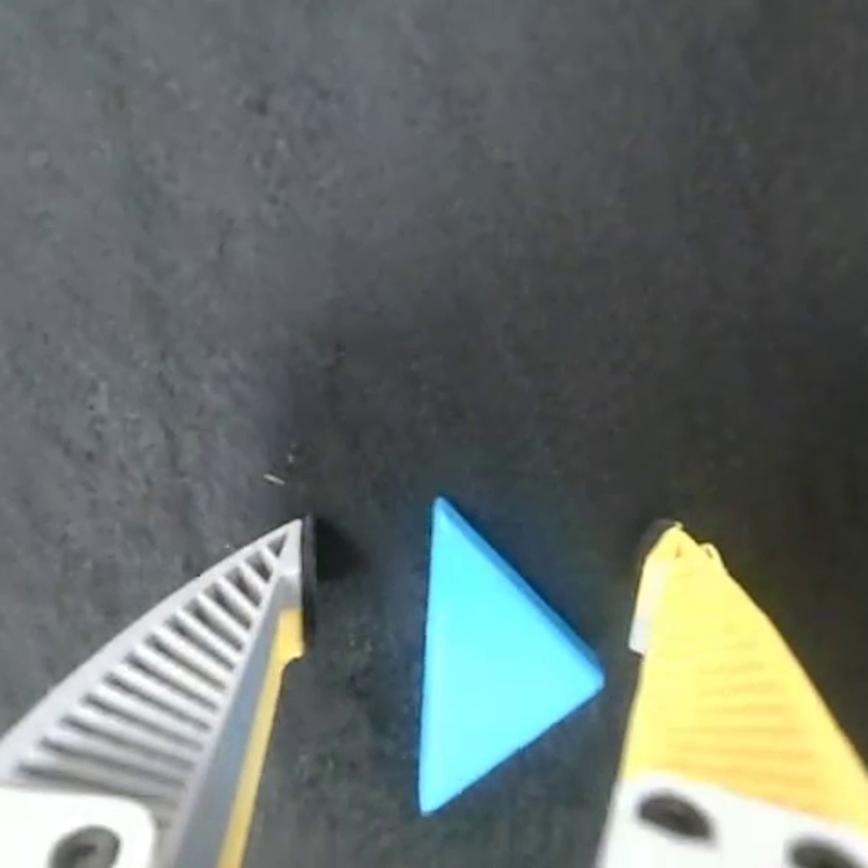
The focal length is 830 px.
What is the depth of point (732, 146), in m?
0.094
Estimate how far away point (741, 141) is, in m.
0.094
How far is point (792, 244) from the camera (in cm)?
9.7
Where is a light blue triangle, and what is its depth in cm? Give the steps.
Pixel: (492, 659)
Opposite edges: (425, 655), (599, 664)
Size in pixels = sqrt((599 - 425)^2 + (664 - 655)^2) = 174 px
Physical size ≈ 2.3 cm
Distance from the camera = focal length * physical size / size in pixels = 830 * 2.3 / 174 = 11.0 cm
